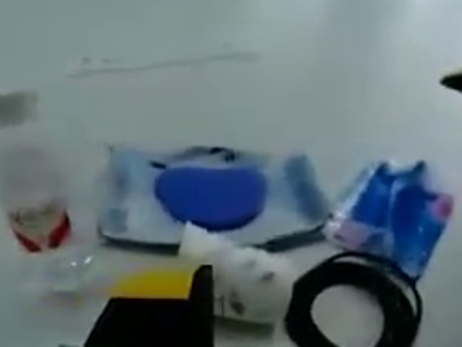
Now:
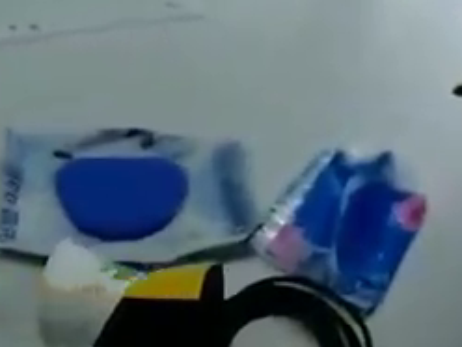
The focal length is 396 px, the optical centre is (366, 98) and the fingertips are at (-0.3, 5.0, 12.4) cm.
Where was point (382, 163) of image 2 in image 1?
[418, 170]
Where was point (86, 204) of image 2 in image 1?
[183, 203]
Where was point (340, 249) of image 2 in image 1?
[394, 230]
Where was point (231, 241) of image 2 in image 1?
[307, 229]
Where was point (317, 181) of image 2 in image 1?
[368, 185]
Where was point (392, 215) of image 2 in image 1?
[427, 210]
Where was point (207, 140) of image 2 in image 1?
[278, 154]
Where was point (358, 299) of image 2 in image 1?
[408, 270]
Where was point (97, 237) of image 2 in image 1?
[198, 228]
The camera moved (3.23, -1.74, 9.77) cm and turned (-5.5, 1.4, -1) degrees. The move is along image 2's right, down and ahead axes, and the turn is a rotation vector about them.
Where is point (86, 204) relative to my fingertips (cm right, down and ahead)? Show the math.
Match in image 1: (183, 203)
Lens distortion: too large to triangulate
Estimated depth ≈ 22.7 cm
Right of the camera ≈ -20.3 cm
Down from the camera ≈ 7.7 cm
Offset = (right, down, depth) - fingertips = (-20.3, 7.7, 22.7) - (-0.3, 5.0, 12.4) = (-20.0, 2.7, 10.3) cm
Is that point where the fingertips would close? no
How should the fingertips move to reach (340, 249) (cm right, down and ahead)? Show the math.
Match in image 1: (394, 230)
Lens distortion: small
With the camera's turn undone = (394, 230) rotated by (5.5, -1.4, 1) degrees = (382, 189)
Parallax in y = 189 - 249 = -60 px
Pixels from centre = 189 - 98 = 91 px
Depth = (focal length × move down - pixels from centre × move ahead) / parallax = (396 × (-1.74) - 91 × 9.77) / (-60) = (-689.04 - 889.07) / (-60) = -1578.11 / (-60) = 26.3 cm
Right of the camera ≈ -1.8 cm
Down from the camera ≈ 10.5 cm
Offset = (right, down, depth) - fingertips = (-1.8, 10.5, 26.3) - (-0.3, 5.0, 12.4) = (-1.5, 5.5, 13.9) cm
Is that point where the fingertips would close? no
